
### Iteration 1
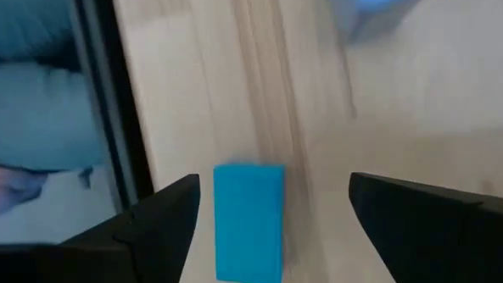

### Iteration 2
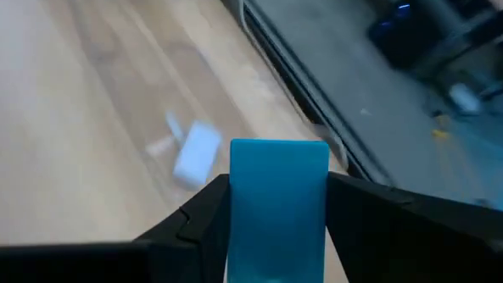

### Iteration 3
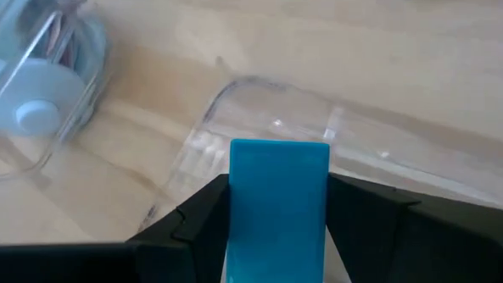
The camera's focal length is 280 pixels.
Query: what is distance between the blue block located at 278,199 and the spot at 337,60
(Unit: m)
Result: 0.107
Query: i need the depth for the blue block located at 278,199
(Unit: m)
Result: 0.094
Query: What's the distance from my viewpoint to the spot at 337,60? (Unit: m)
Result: 0.164
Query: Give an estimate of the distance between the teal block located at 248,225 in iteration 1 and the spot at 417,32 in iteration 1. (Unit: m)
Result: 0.121
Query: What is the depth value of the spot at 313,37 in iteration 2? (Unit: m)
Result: 2.189
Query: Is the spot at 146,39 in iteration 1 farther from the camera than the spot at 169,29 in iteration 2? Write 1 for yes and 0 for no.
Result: 0
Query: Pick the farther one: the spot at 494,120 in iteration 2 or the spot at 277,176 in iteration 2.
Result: spot at 494,120 in iteration 2
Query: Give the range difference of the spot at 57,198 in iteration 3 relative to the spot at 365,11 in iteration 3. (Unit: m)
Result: 0.054
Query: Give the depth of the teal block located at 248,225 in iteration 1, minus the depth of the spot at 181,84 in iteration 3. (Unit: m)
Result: -0.068
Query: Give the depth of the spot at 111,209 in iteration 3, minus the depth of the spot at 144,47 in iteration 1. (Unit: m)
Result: 0.037
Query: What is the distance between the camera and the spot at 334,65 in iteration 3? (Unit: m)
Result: 0.164
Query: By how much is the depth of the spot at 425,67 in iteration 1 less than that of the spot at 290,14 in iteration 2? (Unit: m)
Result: 2.041
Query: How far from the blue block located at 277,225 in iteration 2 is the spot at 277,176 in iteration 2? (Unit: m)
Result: 0.017
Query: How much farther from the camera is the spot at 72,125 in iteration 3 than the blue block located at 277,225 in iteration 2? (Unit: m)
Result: 0.129
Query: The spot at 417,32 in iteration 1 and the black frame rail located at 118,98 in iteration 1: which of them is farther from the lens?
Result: black frame rail located at 118,98 in iteration 1
